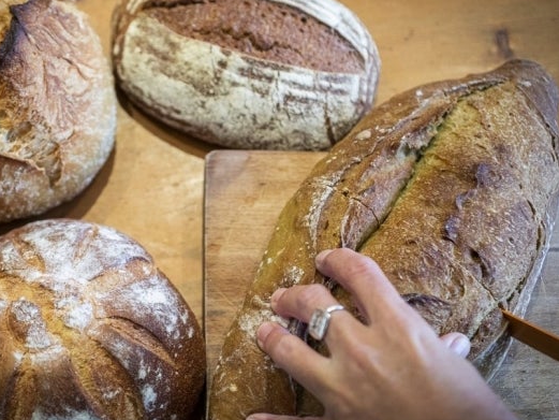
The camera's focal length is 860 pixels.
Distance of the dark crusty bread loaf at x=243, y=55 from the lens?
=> 74.4 centimetres
